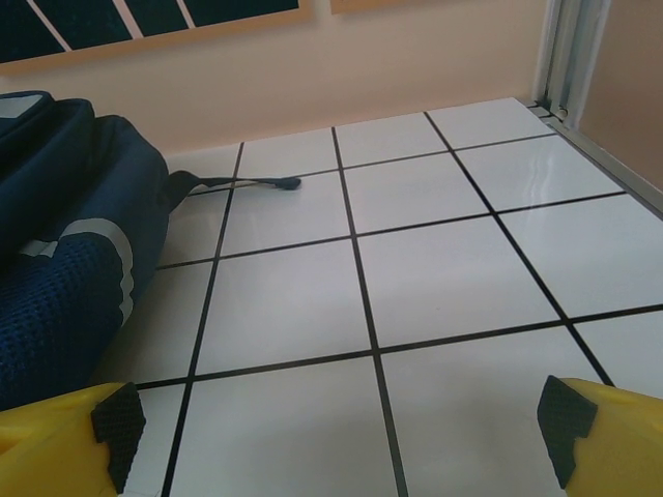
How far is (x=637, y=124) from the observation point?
14.37 inches

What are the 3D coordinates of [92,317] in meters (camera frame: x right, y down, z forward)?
(-0.098, 0.026, 0.167)

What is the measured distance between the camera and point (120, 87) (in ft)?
1.41

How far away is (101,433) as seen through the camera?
0.08 meters

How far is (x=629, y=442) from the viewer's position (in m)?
0.07

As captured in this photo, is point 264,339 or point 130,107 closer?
point 264,339

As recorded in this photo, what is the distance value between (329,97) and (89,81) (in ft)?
0.83

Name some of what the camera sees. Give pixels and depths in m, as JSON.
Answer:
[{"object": "dark strap", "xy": [290, 183], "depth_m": 0.355}]

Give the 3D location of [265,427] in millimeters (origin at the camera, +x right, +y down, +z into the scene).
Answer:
(-31, 81, 190)

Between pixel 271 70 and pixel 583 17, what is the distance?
31.5 centimetres

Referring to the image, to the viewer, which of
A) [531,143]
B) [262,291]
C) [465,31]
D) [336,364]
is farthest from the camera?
[465,31]

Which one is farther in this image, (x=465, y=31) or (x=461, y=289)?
(x=465, y=31)

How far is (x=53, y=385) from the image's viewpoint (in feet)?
0.49

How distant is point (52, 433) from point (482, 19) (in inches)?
19.22

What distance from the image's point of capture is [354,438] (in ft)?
0.59

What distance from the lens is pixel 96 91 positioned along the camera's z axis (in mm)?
430

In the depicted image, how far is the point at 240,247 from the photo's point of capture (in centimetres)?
30.1

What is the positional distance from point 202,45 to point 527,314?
39.1 centimetres
